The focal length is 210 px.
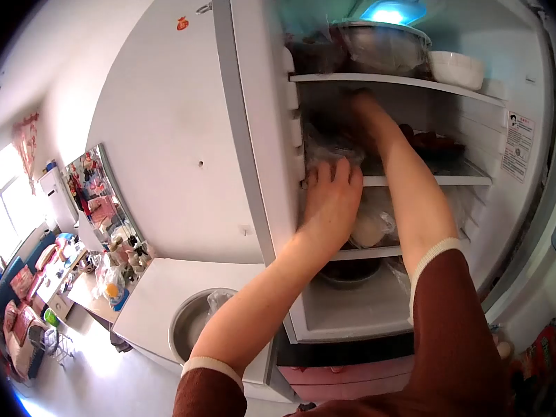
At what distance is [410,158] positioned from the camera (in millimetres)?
264

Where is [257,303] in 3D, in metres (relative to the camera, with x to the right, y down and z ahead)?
(-0.026, 0.113, 0.239)

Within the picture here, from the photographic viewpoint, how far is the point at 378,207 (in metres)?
0.379

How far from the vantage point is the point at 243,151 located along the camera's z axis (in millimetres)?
228

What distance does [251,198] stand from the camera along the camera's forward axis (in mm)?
260

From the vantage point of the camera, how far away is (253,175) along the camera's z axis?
9.57 inches

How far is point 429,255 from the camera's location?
0.670 feet

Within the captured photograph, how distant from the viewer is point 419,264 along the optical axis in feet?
0.695

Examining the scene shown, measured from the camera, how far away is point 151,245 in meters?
1.082

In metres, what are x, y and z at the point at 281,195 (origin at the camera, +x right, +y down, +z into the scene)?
(0.005, -0.015, 0.254)

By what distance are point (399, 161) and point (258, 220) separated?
223 millimetres

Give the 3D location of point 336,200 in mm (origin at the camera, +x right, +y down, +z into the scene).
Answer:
(78, -11, 277)

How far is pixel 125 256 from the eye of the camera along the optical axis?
45.15 inches
